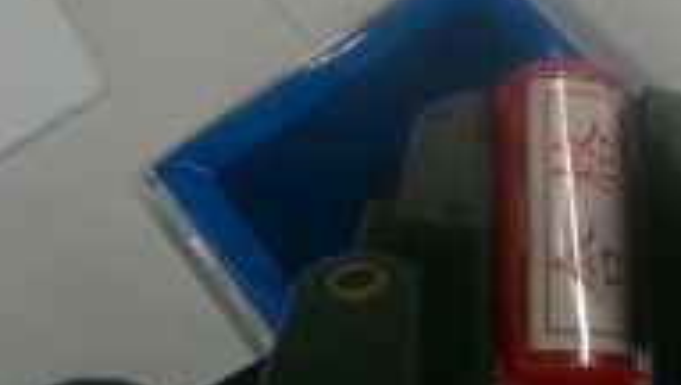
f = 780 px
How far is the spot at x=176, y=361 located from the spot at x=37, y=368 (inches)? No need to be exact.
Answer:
1 inch
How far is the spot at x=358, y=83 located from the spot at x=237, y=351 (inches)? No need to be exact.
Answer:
2 inches
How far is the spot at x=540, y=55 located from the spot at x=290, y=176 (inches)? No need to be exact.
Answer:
2 inches
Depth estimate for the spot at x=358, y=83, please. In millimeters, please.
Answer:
161 millimeters
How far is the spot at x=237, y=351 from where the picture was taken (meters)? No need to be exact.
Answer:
0.16 meters
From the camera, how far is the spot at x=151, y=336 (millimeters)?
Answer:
164 millimeters
